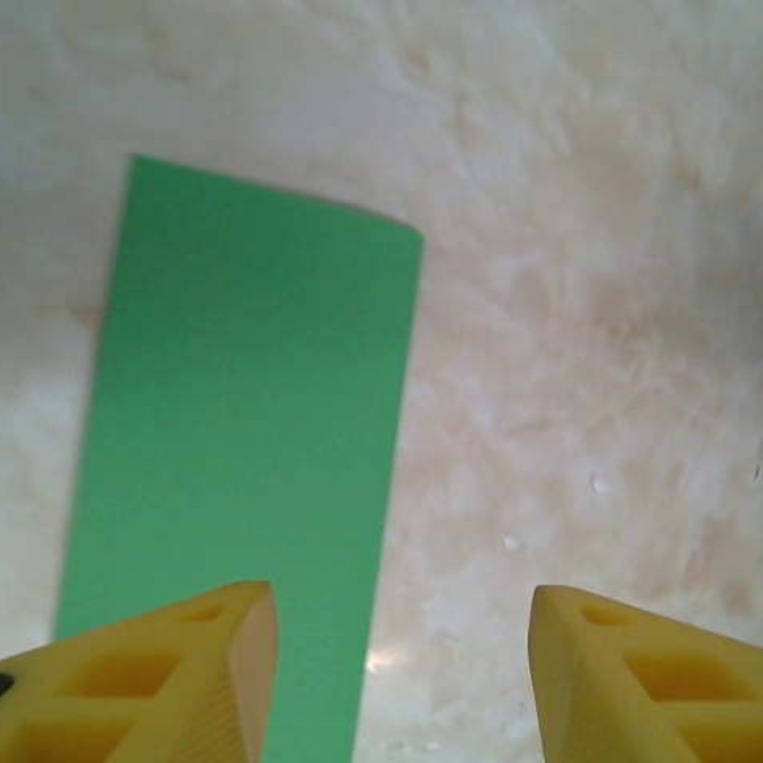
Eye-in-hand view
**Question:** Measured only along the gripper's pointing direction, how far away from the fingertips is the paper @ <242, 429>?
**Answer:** 10.1 cm.

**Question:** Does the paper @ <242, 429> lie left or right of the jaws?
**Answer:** Left.

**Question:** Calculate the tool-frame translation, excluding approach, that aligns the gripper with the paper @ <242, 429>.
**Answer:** 5.0 cm left, then 2.6 cm down.

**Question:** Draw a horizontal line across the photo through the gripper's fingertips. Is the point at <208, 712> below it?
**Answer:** Yes.

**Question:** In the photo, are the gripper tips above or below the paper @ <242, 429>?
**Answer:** Below.

